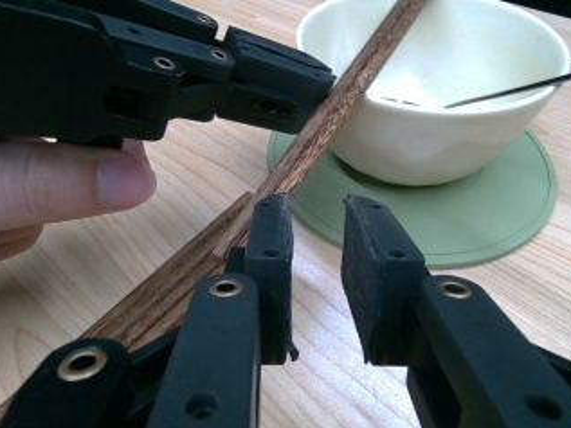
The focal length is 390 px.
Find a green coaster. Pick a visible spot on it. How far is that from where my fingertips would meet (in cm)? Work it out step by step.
Where the fingertips would meet: at (316, 238), depth ≈ 11.2 cm
Green coaster: at (471, 218), depth ≈ 19.4 cm
Ahead = object depth − fingertip depth = 19.4 − 11.2 = 8.2 cm
Right of the fingertips ≈ 8.3 cm
Down from the fingertips ≈ -0.5 cm
Straight-line distance = √(ahead² + right² + down²) = √(8.2² + 8.3² + (-0.5)²) = 11.7 cm
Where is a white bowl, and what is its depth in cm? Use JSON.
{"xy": [478, 49], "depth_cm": 21.6}
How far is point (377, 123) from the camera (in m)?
0.157
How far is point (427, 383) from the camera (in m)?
0.070
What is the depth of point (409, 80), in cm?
24.4
